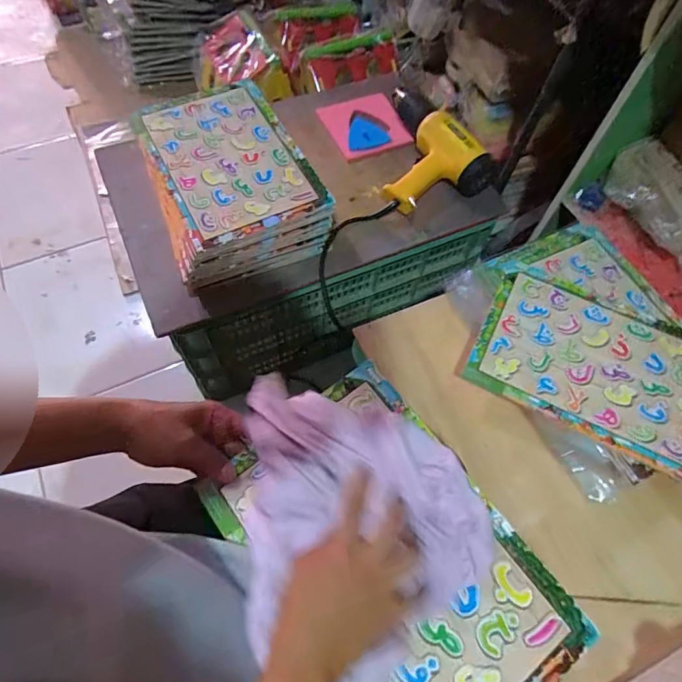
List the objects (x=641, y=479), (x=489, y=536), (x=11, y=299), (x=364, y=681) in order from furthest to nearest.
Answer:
(x=11, y=299), (x=641, y=479), (x=489, y=536), (x=364, y=681)

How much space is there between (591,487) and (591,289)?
0.27 metres

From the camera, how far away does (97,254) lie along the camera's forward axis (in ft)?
3.53

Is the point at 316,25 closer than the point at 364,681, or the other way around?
the point at 364,681

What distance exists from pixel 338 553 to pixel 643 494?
0.39 m

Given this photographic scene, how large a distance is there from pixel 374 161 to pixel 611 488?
0.62m

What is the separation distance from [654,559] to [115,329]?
1018 mm

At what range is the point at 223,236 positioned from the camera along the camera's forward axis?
2.007ft

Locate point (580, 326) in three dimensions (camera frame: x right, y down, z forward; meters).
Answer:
(0.323, -0.020, 0.612)

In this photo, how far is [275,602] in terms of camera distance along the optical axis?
0.35m

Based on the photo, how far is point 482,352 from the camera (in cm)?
58.9

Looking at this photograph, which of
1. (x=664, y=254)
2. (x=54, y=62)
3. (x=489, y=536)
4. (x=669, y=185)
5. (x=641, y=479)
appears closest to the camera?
(x=489, y=536)

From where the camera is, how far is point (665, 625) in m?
0.51

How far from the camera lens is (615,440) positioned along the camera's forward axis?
0.54 meters

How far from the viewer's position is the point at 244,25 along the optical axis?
104.6cm

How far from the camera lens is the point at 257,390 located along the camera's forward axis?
0.44 meters

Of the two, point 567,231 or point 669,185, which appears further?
point 567,231

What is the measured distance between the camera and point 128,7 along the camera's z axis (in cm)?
118.7

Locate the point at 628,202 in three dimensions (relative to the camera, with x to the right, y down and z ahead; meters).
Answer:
(0.427, -0.206, 0.674)

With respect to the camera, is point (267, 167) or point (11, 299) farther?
point (11, 299)

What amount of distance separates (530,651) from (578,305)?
434mm

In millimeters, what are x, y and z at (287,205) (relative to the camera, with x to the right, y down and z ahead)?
(-75, -192, 647)

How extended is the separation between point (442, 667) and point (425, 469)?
153mm
